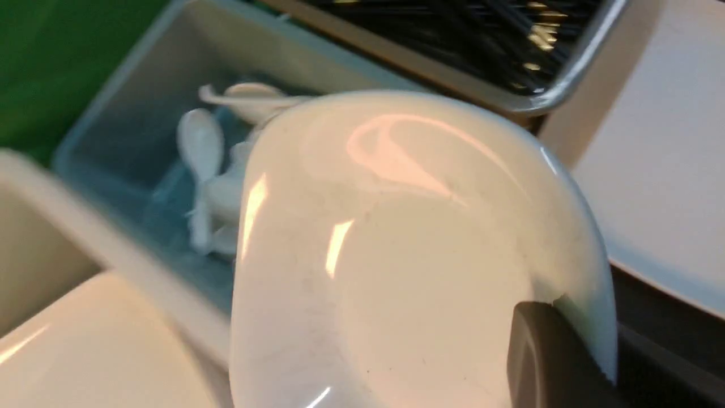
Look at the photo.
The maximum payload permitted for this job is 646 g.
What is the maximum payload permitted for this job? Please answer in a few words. 646 g
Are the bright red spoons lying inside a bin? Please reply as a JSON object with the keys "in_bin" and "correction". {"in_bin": true, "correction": "The spoons are white, not bright red."}
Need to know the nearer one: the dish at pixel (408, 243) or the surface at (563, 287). Closer: the surface at (563, 287)
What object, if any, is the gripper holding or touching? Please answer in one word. Plate
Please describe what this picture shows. The picture shows a close view of glossy tableware, with a bin of spoons and a metal-rimmed container of dark and gold-coloured items behind it.
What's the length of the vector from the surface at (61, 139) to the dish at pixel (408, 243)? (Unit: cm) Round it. Around 38 cm, point to point.
